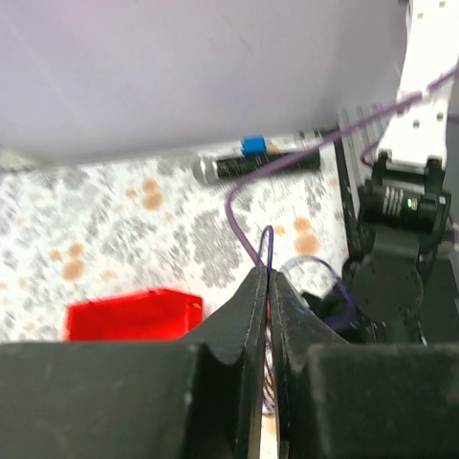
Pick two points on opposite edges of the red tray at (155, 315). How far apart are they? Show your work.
Physical size ≈ 18.3 cm
Opposite edges: (67, 315), (201, 314)
Apparent size = √((201 − 67)² + (315 − 314)²) = 134 px
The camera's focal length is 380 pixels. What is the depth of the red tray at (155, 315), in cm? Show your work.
Distance from the camera = focal length × physical size ÷ apparent size = 380 × 18.3 ÷ 134 = 51.9 cm
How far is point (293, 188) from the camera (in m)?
0.669
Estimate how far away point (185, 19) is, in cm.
56.5
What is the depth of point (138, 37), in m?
0.587
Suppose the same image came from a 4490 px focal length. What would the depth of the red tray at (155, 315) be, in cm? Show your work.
Distance from the camera = focal length × physical size ÷ apparent size = 4490 × 18.3 ÷ 134 = 613.2 cm
